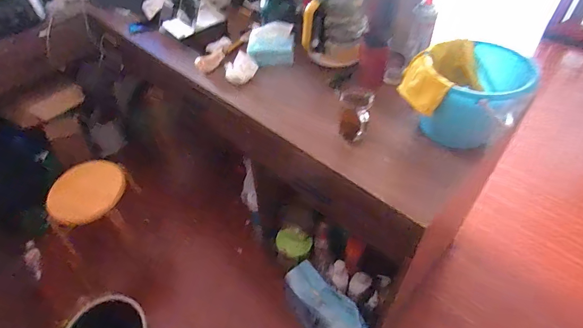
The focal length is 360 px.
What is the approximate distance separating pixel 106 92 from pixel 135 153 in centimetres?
35.9

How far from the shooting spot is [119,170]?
1.45 m

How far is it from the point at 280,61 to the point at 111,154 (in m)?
1.35

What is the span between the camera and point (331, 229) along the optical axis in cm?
135.7

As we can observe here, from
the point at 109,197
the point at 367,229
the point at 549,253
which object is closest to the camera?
the point at 367,229

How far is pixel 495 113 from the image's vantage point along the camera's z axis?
32.39 inches

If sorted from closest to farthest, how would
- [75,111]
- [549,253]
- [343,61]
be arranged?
[343,61] < [75,111] < [549,253]

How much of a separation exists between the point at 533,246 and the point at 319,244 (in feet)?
4.79

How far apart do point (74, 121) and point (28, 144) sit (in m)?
0.23

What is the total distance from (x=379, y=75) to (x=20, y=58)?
1.59 metres

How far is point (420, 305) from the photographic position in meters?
1.59

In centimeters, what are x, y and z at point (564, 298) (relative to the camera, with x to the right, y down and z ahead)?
(132.2, 65.2, 192.3)

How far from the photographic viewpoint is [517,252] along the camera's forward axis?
220.4 centimetres

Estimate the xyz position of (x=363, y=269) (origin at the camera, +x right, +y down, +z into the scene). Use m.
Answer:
(0.249, 0.369, 1.312)

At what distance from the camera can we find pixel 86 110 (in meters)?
1.80

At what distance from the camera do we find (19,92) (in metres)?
1.56

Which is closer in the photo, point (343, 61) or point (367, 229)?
point (343, 61)

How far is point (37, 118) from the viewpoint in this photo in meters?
1.59

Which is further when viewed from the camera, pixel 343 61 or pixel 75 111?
pixel 75 111

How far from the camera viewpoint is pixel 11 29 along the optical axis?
1.45m

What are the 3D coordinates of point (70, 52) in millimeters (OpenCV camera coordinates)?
(-1061, -535, 1608)

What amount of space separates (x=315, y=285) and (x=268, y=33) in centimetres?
86.2

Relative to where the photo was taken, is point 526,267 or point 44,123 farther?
point 526,267
